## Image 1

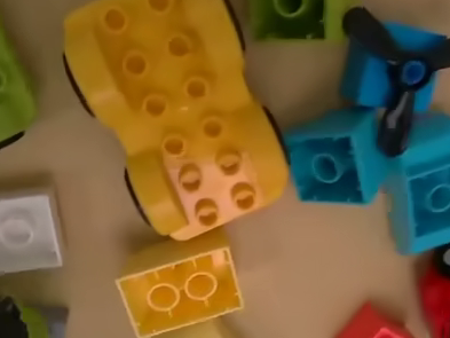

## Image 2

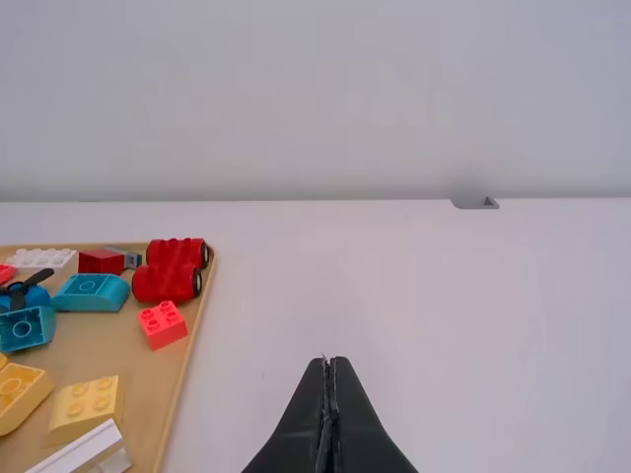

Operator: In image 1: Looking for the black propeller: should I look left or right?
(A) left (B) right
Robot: B
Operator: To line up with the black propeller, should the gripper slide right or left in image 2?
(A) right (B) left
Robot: B
